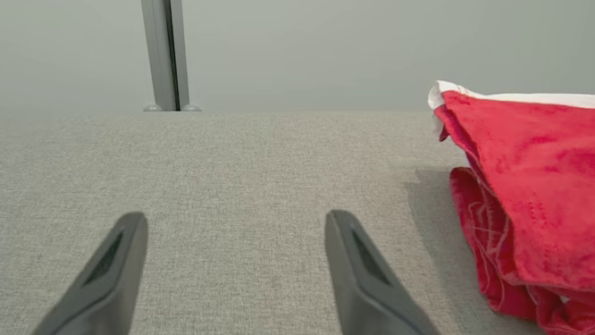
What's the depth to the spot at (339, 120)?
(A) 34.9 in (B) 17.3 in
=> (B) 17.3 in
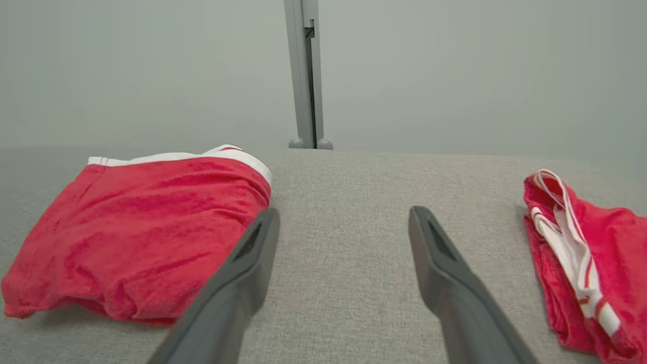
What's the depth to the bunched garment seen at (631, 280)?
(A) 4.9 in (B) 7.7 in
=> (B) 7.7 in
